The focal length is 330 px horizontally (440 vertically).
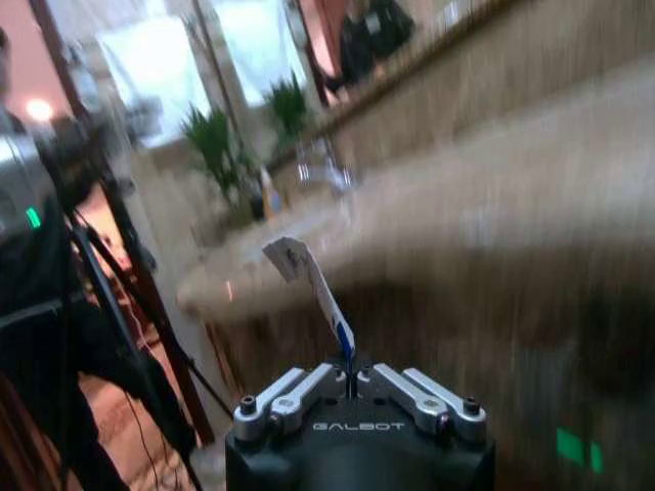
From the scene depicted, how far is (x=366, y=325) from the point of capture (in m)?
0.420

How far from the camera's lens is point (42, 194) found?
52.5 cm

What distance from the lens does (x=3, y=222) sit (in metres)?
0.498

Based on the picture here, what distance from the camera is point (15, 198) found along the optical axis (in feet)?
1.661

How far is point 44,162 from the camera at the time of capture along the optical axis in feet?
1.723
